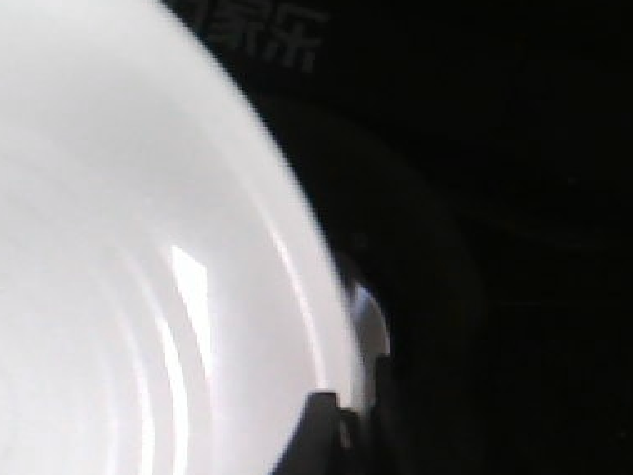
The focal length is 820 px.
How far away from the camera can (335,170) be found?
19.2 cm

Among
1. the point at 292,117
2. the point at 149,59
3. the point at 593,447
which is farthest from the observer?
the point at 292,117

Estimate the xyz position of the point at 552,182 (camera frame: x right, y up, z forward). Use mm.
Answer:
(52, 12, 180)

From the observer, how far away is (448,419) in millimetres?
186

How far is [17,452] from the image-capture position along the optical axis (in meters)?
0.146

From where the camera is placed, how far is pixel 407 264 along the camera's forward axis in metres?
0.186

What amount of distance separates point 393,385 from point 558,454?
0.090 metres

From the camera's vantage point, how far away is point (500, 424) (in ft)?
0.591

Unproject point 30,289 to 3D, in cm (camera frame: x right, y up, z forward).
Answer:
(-5.0, -0.9, 14.6)

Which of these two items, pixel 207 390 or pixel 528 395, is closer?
pixel 207 390

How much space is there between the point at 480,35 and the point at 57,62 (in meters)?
0.094

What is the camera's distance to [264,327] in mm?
132

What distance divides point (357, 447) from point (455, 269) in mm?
93

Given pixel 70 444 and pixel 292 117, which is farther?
pixel 292 117

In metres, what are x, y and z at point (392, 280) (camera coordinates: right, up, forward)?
(0.017, -0.010, 0.187)

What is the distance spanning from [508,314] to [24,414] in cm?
10.0

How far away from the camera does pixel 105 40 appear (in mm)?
138

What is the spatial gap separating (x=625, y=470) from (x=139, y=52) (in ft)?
0.422

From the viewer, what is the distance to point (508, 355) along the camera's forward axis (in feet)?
0.588

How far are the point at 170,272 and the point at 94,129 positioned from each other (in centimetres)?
2.8

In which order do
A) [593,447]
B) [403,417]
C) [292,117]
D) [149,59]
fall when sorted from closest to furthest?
[403,417], [149,59], [593,447], [292,117]

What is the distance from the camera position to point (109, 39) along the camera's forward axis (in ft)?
0.451

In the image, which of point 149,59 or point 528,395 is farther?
point 528,395
